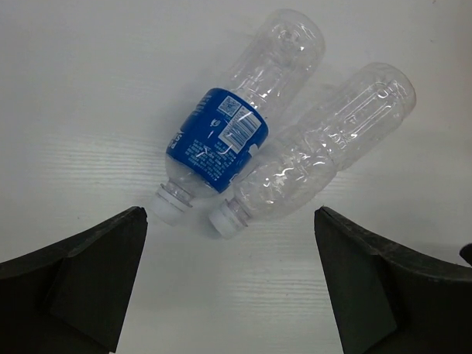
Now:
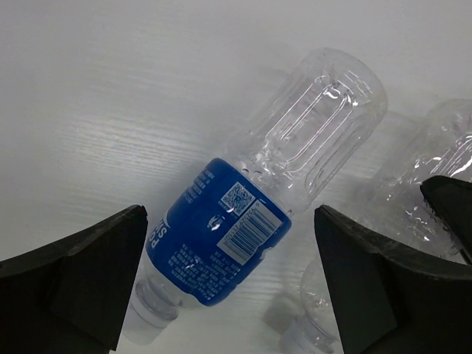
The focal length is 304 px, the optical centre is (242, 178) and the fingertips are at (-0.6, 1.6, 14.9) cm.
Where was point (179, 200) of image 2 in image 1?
[188, 117]
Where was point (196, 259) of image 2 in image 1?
[205, 147]
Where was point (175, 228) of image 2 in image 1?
[188, 132]
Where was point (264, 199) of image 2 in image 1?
[247, 105]
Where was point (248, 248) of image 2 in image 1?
[239, 140]
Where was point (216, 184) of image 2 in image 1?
[213, 100]
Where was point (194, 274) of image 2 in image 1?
[204, 158]
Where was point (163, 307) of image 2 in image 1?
[184, 193]
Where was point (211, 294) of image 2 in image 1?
[217, 176]
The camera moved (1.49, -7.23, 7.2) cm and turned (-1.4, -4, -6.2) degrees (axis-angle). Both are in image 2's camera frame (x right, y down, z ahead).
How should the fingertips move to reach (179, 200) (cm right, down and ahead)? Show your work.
Same point in image 1: (188, 117)
Lens distortion: small
Corrected for the turn = (188, 117) rotated by (1.4, 4, 6.2) degrees = (217, 106)
Shift in y = 106 - 200 = -94 px
Pixels from centre = 106 - 178 = -72 px
Depth = (focal length * move down - pixels from centre * move ahead) / shift = (304 * (-7.23) - (-72) * 7.2) / (-94) = (-2197.92 - (-518.4)) / (-94) = -1679.52 / (-94) = 17.9 cm
Right of the camera = (x - centre x) * depth / focal length = (179 - 242) * 17.9 / 304 = -3.7 cm
Down from the camera = (y - centre y) * depth / focal length = (200 - 178) * 17.9 / 304 = 1.3 cm
From the fingertips = (right, down, depth) - fingertips = (-3.7, 1.3, 17.9) - (-0.6, 1.6, 14.9) = (-3.1, -0.3, 3.0) cm
Would the fingertips close on that exact spot? no
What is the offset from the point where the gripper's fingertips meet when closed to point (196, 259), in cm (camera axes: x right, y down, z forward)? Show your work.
Same point in image 1: (205, 147)
Lens distortion: small
Corrected for the turn = (205, 147) rotated by (1.4, 4, 6.2) degrees = (230, 137)
Shift in y = 137 - 259 = -122 px
Pixels from centre = 137 - 178 = -41 px
Depth = (focal length * move down - pixels from centre * move ahead) / shift = (304 * (-7.23) - (-41) * 7.2) / (-122) = (-2197.92 - (-295.2)) / (-122) = -1902.72 / (-122) = 15.6 cm
Right of the camera = (x - centre x) * depth / focal length = (196 - 242) * 15.6 / 304 = -2.4 cm
Down from the camera = (y - centre y) * depth / focal length = (259 - 178) * 15.6 / 304 = 4.2 cm
From the fingertips = (right, down, depth) - fingertips = (-2.4, 4.2, 15.6) - (-0.6, 1.6, 14.9) = (-1.8, 2.6, 0.7) cm
Would the fingertips close on that exact spot? no
